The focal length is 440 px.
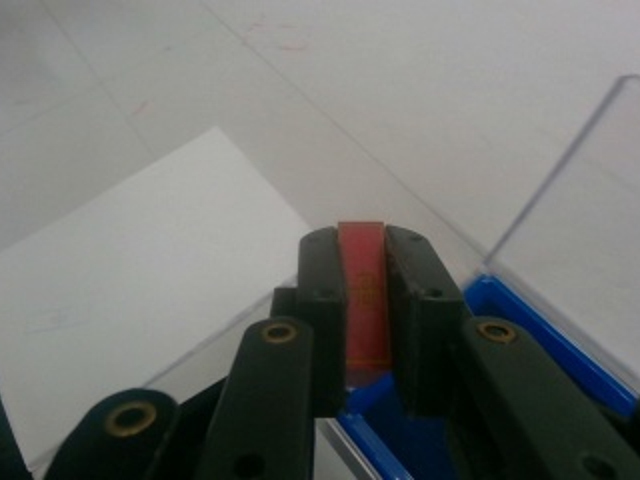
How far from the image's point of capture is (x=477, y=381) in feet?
0.208

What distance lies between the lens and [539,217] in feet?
0.661

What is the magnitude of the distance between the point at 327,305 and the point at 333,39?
24.8 cm

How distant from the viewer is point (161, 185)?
231 millimetres

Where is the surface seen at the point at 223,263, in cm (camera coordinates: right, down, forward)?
(-4.5, 1.1, 20.4)

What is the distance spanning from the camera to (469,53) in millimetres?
264

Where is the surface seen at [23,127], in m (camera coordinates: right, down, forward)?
(-0.181, -0.069, 0.264)

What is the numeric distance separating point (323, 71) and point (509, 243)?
0.496ft

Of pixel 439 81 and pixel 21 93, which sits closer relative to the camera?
pixel 439 81

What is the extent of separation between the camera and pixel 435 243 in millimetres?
200

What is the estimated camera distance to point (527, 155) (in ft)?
0.723

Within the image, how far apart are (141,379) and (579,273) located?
0.191 metres

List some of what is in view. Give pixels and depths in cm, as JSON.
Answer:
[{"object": "blue tray", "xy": [509, 305], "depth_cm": 16.4}]

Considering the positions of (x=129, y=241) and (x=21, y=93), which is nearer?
(x=129, y=241)

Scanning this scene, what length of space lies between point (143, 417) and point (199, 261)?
15.2 centimetres

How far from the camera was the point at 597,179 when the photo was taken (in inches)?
8.23

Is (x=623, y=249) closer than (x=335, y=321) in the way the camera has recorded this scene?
No

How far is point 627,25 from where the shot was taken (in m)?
0.266
